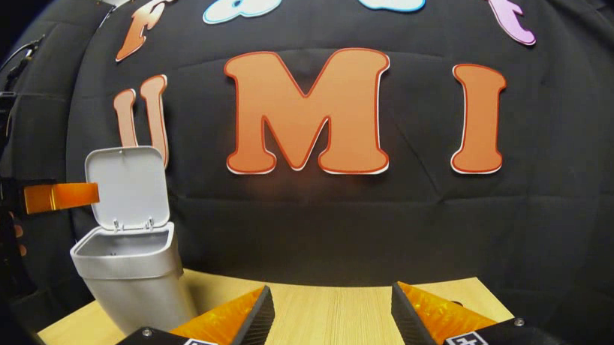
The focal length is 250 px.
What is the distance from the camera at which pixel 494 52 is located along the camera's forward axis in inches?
15.44

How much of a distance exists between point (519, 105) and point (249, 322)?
2.337 feet

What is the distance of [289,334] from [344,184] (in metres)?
0.405

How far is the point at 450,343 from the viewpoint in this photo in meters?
0.055

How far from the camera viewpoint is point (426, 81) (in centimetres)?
44.7

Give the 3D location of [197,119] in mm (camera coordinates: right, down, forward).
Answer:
(-256, -141, 508)

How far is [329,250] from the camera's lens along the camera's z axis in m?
0.559

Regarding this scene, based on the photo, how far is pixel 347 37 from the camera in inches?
17.23

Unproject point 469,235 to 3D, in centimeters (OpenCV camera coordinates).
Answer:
(43.8, 19.1, 52.4)

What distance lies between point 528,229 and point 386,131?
0.576 metres

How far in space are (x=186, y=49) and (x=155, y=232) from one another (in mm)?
491

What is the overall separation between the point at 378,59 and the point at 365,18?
4.88 inches

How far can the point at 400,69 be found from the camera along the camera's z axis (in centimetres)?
44.7

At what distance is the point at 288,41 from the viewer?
0.436 metres

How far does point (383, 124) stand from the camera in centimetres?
48.1

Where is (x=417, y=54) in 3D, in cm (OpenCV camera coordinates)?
(23.6, -30.0, 43.1)

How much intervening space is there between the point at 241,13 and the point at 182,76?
215 millimetres

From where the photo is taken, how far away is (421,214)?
52.6 centimetres
